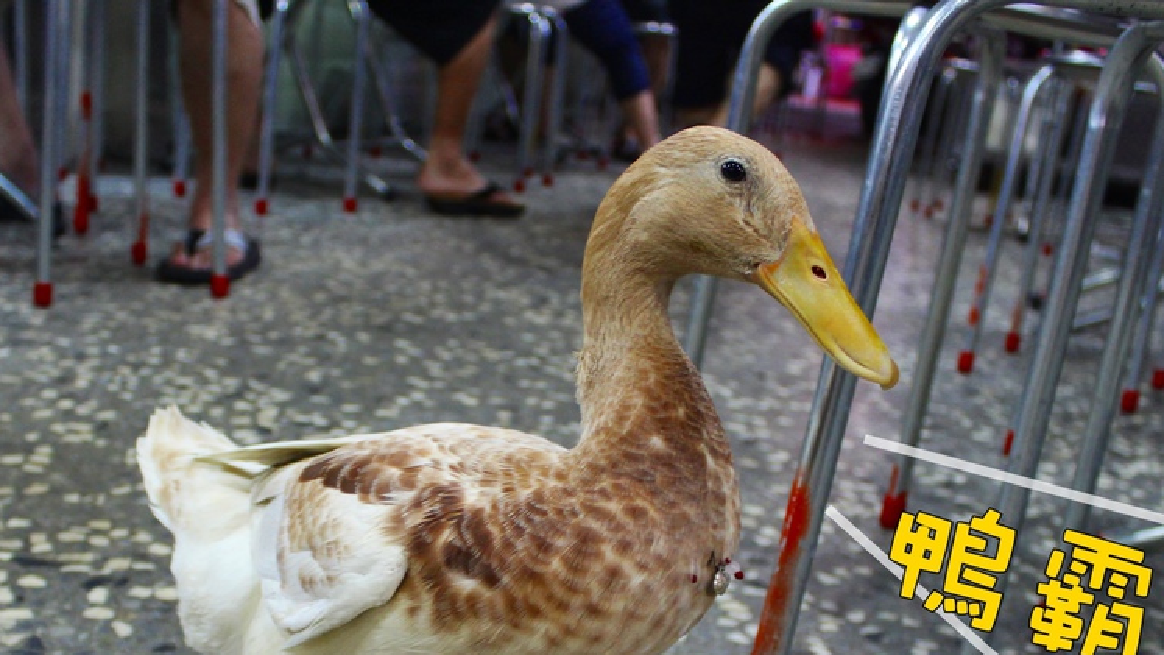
[request] How much distance separates the camera from the black flip flop at (204, 275) in m?
[reply] Close to 2.12 metres.
[request] What's the straight distance from the duck at (494, 529) over to the black flip flop at (204, 275) in m?
[reply] Close to 1.37 metres.
[request] How much distance separates the camera from the duck at (494, 529) in m?
[reply] It's 0.84 metres away.
